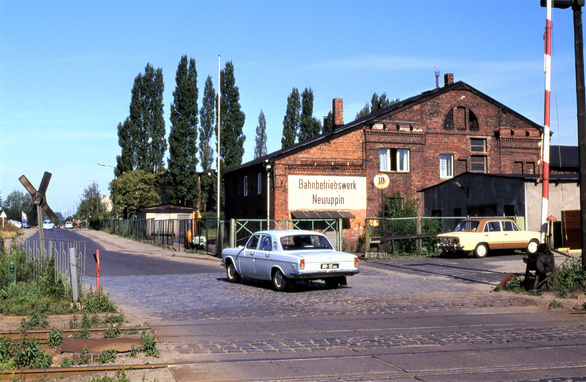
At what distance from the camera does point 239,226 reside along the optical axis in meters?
28.7

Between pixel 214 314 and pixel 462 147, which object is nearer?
pixel 214 314

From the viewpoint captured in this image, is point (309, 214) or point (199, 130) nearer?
point (309, 214)

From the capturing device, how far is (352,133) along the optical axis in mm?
32625

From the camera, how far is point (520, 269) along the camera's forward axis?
1927cm

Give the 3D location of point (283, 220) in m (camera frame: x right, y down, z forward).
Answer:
(-0.42, 1.31, 24.80)

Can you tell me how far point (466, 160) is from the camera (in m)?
35.1

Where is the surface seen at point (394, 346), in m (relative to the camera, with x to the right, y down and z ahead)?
(1.45, 2.24, 7.93)

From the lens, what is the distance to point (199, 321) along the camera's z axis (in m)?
10.2

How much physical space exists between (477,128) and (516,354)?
29.9 m

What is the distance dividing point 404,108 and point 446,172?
16.0 ft

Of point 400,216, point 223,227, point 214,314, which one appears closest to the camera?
point 214,314

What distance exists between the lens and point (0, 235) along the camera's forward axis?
24.3 metres

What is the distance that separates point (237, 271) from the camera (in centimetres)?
1642

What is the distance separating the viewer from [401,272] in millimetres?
19906

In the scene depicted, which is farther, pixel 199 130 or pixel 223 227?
pixel 199 130

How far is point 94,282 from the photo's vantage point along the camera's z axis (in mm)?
16859

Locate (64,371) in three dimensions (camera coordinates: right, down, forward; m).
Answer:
(-2.70, 2.14, 6.52)

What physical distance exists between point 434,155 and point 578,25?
66.6ft

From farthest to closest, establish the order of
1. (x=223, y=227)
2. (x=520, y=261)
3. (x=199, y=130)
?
(x=199, y=130) > (x=223, y=227) > (x=520, y=261)

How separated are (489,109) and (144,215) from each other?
104 feet

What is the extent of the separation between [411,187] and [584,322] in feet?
78.7

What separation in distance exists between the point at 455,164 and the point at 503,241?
11.1 meters
